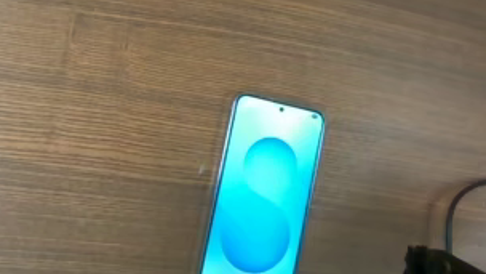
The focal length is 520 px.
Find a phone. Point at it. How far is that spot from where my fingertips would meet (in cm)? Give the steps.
Where the fingertips would meet: pixel (166, 273), depth ≈ 9.5 cm
Phone: pixel (275, 128), depth ≈ 36.9 cm
Forward = object depth - fingertip depth = 36.9 - 9.5 = 27.4 cm
Right of the fingertips ≈ 7.5 cm
Down from the fingertips ≈ -0.6 cm
Distance = √(forward² + right² + down²) = √(27.4² + 7.5² + (-0.6)²) = 28.4 cm
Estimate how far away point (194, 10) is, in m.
0.369
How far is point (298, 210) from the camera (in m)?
0.370
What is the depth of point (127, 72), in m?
0.356
